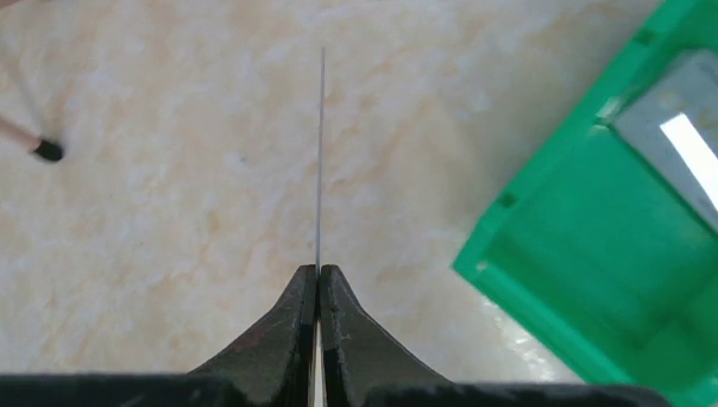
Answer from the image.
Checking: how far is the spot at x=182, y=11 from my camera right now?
406 mm.
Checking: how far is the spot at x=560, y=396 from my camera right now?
33 mm.
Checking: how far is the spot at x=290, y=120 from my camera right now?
375 mm.
